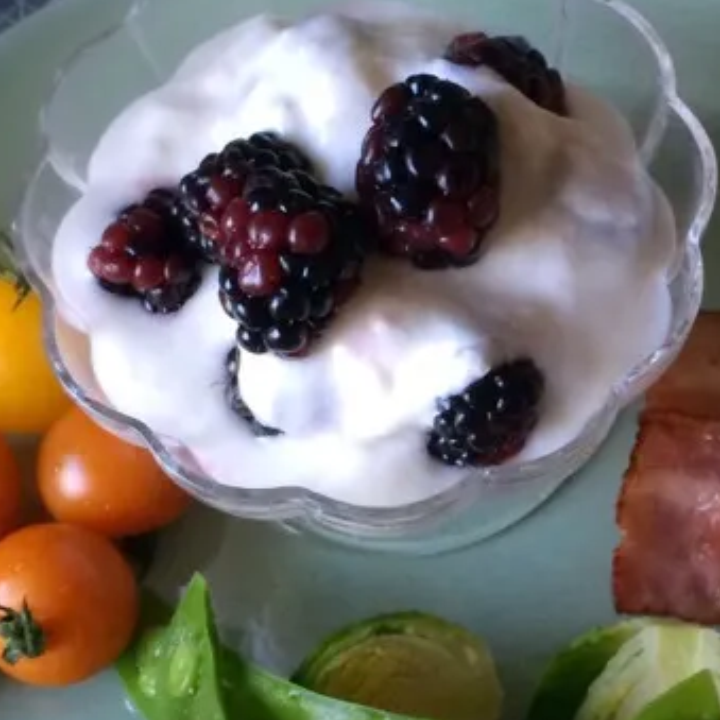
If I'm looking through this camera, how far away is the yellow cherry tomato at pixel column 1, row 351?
45.1 cm.
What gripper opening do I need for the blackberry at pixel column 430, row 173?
1.9 cm.
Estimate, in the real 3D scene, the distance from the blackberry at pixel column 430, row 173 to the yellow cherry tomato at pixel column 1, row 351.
9.2 cm.
